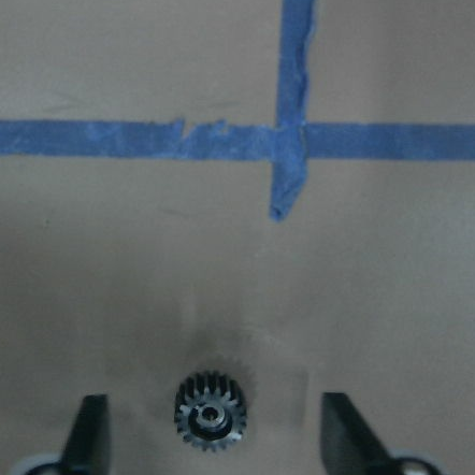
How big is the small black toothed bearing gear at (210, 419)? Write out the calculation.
Physical size ≈ 2.3 cm
Opposite edges: (210, 372), (210, 449)
Size in the image = 449 − 372 = 77 px
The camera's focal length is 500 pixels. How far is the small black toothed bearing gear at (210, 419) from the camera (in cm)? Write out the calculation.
Distance from the camera = focal length × physical size ÷ size in the image = 500 × 2.3 ÷ 77 = 14.9 cm
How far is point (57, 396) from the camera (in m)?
0.160
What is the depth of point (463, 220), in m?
0.144
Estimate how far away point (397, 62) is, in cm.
13.4
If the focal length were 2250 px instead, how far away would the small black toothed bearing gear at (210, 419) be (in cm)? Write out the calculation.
Distance from the camera = focal length × physical size ÷ size in the image = 2250 × 2.3 ÷ 77 = 67.2 cm
